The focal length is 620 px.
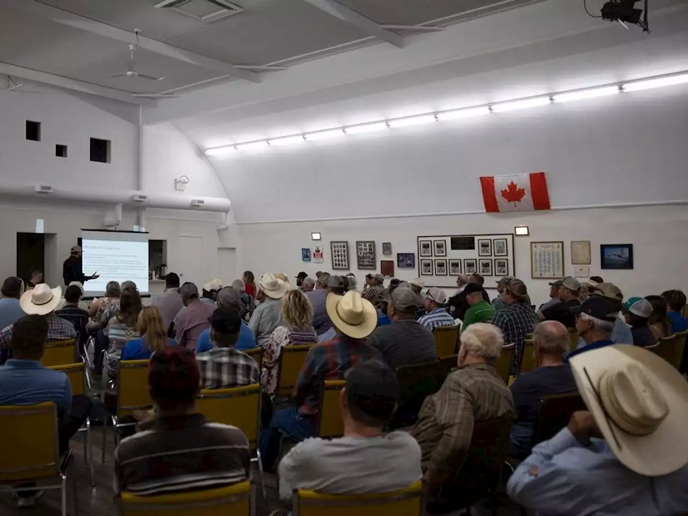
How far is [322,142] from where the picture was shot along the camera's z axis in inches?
498

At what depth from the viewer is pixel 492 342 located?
10.2 ft

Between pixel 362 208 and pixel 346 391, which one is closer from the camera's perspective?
pixel 346 391

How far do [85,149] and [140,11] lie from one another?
5.11 metres

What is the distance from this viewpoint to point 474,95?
392 inches

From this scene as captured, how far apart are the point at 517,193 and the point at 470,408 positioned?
8515mm

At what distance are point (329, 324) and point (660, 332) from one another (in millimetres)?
3202

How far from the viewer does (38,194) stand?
11672mm

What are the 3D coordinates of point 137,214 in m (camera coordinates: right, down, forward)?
(-4.56, -0.96, 13.70)

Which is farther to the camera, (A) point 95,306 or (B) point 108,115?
(B) point 108,115

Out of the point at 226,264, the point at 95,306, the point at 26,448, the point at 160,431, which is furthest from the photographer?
the point at 226,264

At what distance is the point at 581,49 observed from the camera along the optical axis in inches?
321

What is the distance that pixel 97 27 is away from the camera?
8.89 metres

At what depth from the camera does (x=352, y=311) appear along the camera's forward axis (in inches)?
145

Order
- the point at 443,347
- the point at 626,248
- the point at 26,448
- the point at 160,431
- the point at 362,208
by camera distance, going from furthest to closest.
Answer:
1. the point at 362,208
2. the point at 626,248
3. the point at 443,347
4. the point at 26,448
5. the point at 160,431

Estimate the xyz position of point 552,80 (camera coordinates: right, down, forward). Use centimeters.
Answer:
(305, -259, 906)

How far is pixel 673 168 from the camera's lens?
916 centimetres

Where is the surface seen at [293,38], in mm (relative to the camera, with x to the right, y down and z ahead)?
(-773, -3335, 9430)

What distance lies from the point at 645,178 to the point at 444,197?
141 inches

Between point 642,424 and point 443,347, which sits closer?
point 642,424

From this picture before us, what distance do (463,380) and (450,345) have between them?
3080 millimetres

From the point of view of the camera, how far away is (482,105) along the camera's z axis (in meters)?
10.1

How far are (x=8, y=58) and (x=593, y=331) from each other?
418 inches
